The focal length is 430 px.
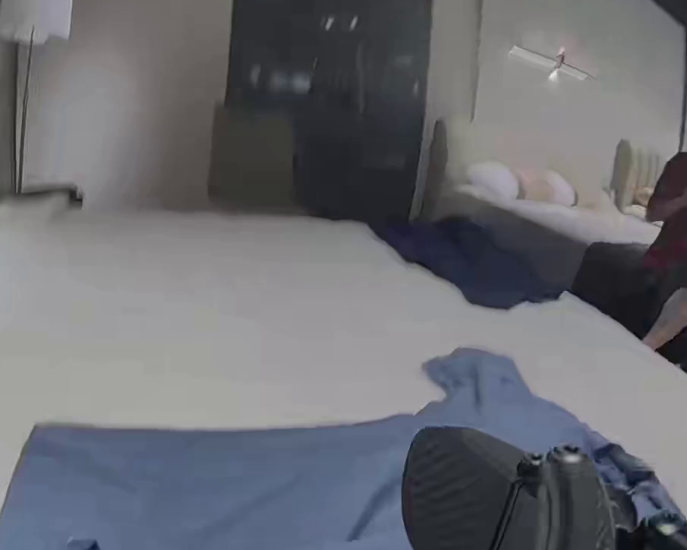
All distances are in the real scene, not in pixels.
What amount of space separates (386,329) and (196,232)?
56.0 cm

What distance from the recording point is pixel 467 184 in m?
3.003

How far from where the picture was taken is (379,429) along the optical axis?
46.4cm

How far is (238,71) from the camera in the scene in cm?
246.1

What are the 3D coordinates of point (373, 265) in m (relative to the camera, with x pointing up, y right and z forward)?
(0.021, 0.070, 0.991)

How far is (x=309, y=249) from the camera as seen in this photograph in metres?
1.033

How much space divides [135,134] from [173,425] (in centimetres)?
243.0

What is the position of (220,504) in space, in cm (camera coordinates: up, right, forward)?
(-19.5, -8.9, 32.3)

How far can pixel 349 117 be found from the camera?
285.4cm

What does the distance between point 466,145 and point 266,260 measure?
8.199 ft

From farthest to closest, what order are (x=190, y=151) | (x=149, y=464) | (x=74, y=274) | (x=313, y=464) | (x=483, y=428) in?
(x=190, y=151)
(x=74, y=274)
(x=483, y=428)
(x=313, y=464)
(x=149, y=464)

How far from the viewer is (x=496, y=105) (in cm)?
320.1

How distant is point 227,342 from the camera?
0.574 meters

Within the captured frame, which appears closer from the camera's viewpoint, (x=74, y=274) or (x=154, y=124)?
(x=74, y=274)

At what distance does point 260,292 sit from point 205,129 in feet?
6.905

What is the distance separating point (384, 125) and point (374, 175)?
362 millimetres

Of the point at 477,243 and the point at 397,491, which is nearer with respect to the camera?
the point at 397,491

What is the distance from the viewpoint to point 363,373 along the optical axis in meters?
0.570

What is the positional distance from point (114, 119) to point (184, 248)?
1.894 meters

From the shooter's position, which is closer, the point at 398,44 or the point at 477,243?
the point at 477,243

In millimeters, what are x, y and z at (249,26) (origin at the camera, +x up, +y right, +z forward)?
(1555, -503, 2385)

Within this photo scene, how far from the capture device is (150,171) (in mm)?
2443

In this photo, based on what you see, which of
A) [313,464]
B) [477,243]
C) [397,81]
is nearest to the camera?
[313,464]
